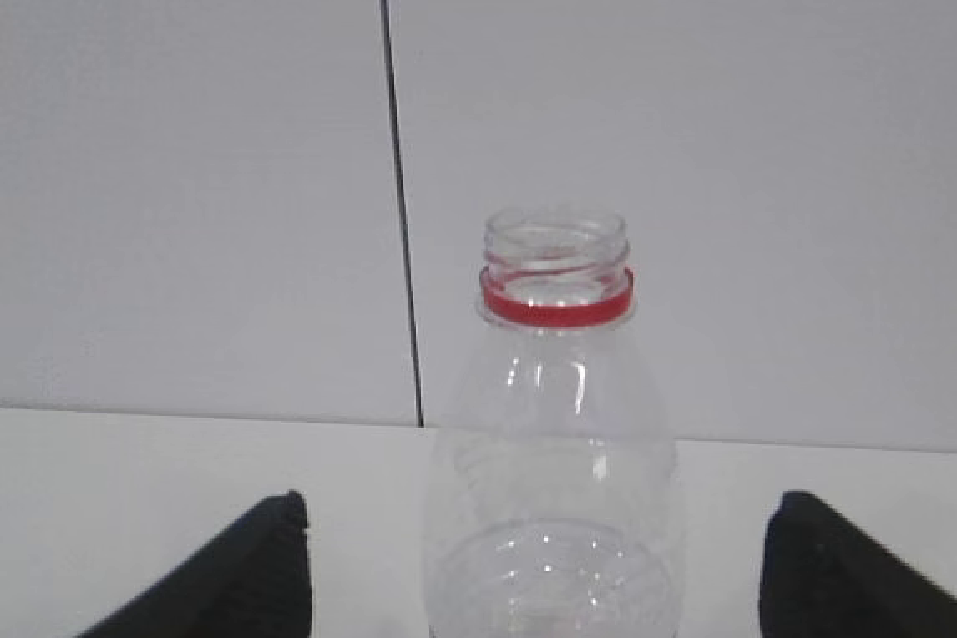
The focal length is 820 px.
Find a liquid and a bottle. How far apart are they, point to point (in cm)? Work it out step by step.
Liquid: pixel (546, 610), depth ≈ 17.5 cm
Bottle: pixel (555, 516), depth ≈ 17.1 cm
Gap across the image ≈ 2.1 cm
Depth gap = 17.5 - 17.1 = 0.4 cm
Straight-line distance = sqrt(gap across the image^2 + depth gap^2) = sqrt(2.1^2 + 0.4^2) = 2.1 cm
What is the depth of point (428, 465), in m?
0.48
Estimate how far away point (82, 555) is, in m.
0.42
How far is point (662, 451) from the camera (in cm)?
48.9
